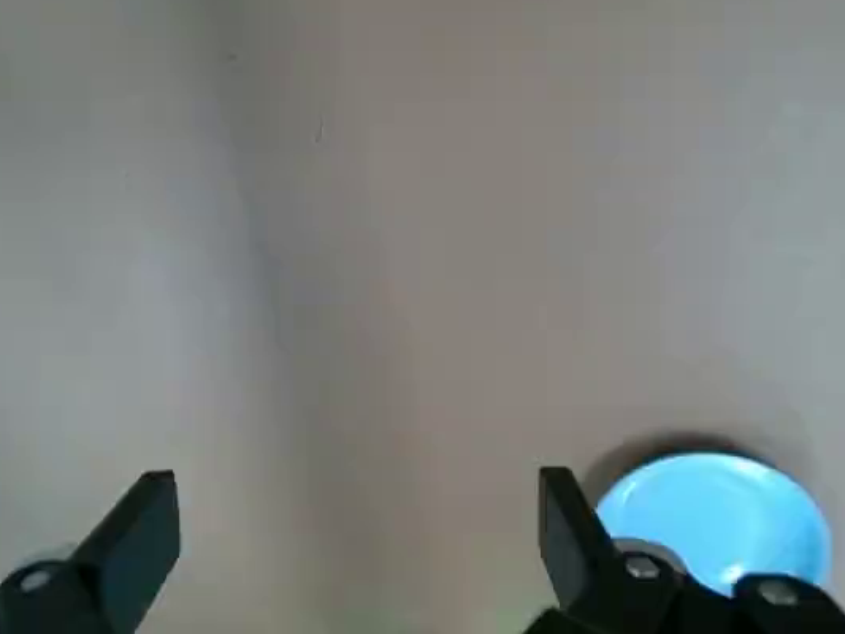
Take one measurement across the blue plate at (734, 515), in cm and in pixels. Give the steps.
Physical span ≈ 18.8 cm
Edge pixels: (631, 472), (828, 571)
Span in pixels = √((828 − 631)² + (571 − 472)²) = 220 px
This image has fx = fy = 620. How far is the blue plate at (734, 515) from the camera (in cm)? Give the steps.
Distance from the camera = focal length × physical span ÷ span in pixels = 620 × 18.8 ÷ 220 = 53.0 cm
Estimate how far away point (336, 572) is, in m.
0.652
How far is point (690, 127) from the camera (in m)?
0.481
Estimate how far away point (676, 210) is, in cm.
49.9
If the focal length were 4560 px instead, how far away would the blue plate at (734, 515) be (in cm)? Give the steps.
Distance from the camera = focal length × physical span ÷ span in pixels = 4560 × 18.8 ÷ 220 = 389.7 cm
